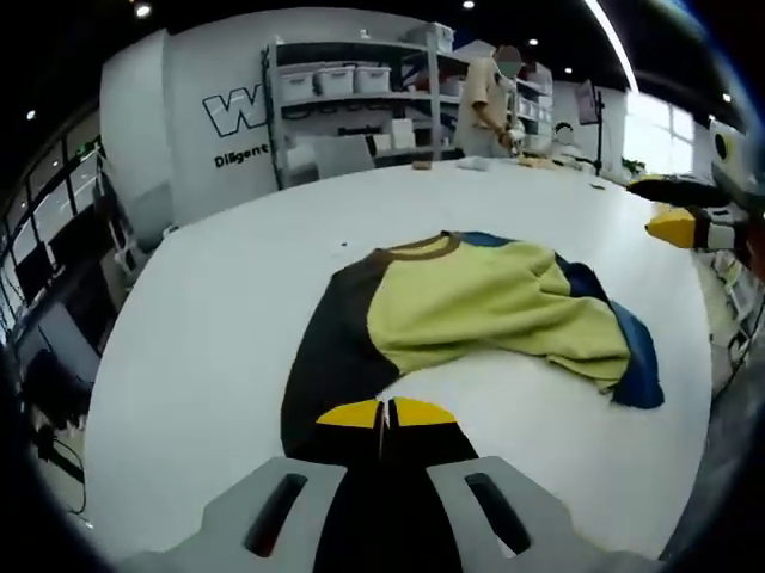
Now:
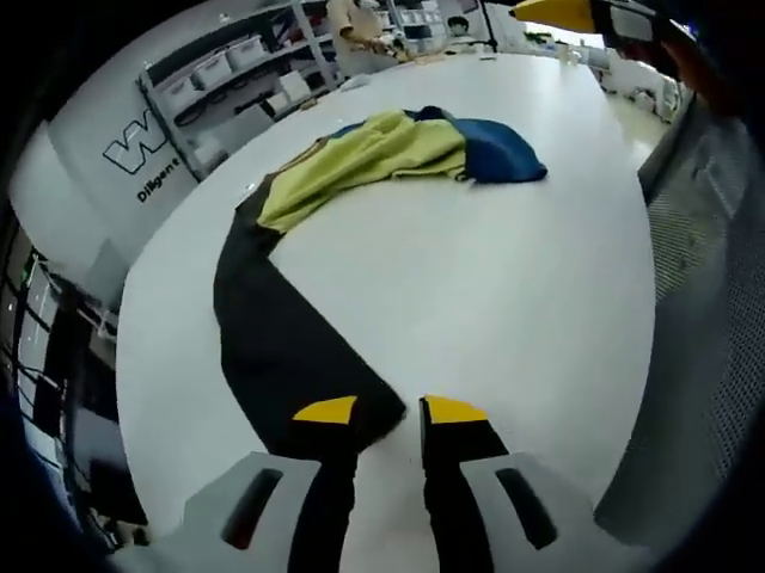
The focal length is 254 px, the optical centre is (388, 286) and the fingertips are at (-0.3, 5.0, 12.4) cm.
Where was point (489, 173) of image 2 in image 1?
[629, 395]
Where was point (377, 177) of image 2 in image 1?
[528, 350]
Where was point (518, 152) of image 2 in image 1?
[650, 370]
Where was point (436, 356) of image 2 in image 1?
out of view
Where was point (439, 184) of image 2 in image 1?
[584, 389]
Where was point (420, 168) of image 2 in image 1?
[575, 363]
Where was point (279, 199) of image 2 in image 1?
[403, 314]
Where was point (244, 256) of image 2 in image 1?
[341, 381]
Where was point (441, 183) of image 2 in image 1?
[587, 388]
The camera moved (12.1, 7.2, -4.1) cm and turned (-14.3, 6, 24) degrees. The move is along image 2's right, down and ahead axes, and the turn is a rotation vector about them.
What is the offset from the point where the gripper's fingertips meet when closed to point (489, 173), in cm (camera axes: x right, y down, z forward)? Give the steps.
In image 1: (629, 395)
Lens distortion: too large to triangulate
Estimated depth ≈ 20.4 cm
Right of the camera ≈ 9.3 cm
Down from the camera ≈ -10.3 cm
From the fingertips = (right, down, depth) - fingertips = (9.3, -10.3, 20.4) - (-0.3, 5.0, 12.4) = (9.6, -15.3, 8.0) cm
Between the fingers? no
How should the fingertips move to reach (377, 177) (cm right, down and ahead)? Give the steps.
In image 1: (528, 350)
Lens distortion: too large to triangulate
Estimated depth ≈ 25.3 cm
Right of the camera ≈ -1.2 cm
Down from the camera ≈ -11.6 cm
From the fingertips = (right, down, depth) - fingertips = (-1.2, -11.6, 25.3) - (-0.3, 5.0, 12.4) = (-0.9, -16.6, 12.9) cm
Between the fingers? no
